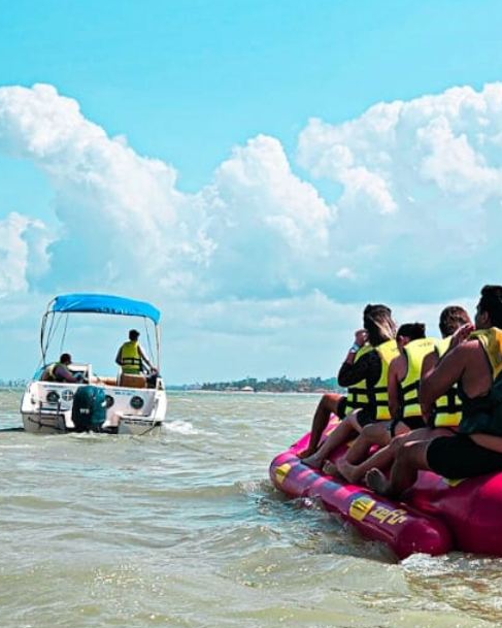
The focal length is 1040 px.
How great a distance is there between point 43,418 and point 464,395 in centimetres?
1267

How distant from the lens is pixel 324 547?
22.3 feet

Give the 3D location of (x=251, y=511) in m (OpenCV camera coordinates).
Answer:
(0.00, 1.70, 8.83)

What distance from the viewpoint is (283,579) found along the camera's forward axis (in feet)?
18.5

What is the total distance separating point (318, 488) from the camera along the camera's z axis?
8488mm

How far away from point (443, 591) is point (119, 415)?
13388 mm

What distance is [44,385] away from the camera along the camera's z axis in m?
18.6

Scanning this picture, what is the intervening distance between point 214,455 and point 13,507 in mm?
7614

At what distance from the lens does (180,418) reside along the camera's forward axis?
32.1 m

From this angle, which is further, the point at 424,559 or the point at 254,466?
the point at 254,466

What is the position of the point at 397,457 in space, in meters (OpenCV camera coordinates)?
(1.03, 1.01, 7.25)

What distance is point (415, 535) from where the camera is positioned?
245 inches

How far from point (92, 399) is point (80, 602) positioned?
42.7ft

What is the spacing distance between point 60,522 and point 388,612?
3787 millimetres

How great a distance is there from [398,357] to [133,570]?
3.20m

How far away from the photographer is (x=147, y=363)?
64.2 feet

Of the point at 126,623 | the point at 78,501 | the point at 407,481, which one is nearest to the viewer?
the point at 126,623

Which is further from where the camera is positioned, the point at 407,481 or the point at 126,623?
the point at 407,481

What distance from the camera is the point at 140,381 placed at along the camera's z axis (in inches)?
754

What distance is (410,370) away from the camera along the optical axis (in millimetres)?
7878

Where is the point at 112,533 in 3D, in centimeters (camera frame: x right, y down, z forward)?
(-98, 157, 737)

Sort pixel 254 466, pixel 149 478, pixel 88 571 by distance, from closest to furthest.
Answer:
pixel 88 571, pixel 149 478, pixel 254 466

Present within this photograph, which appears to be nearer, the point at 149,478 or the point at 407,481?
the point at 407,481
